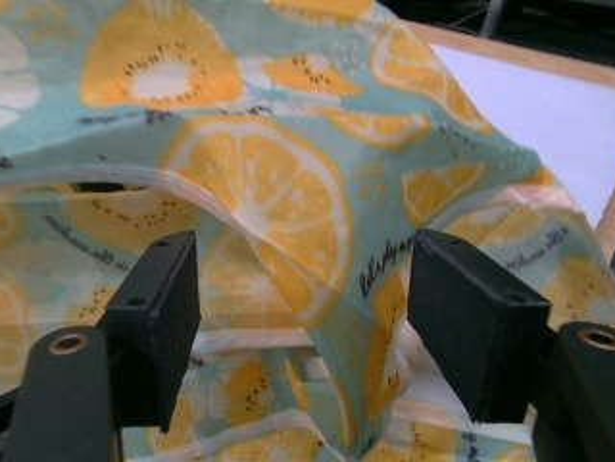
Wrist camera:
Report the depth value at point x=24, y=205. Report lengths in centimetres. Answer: approximately 13.2 cm
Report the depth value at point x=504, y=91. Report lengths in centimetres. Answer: approximately 34.3 cm
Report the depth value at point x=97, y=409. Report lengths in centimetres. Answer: approximately 5.0 cm
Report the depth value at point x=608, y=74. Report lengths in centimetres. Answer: approximately 38.1 cm
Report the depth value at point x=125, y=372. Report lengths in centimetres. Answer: approximately 6.8 cm
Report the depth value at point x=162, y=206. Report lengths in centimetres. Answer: approximately 13.7 cm
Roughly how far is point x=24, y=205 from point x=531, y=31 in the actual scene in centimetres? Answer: approximately 209.8 cm
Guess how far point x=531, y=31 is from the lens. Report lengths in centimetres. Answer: approximately 178.9 cm
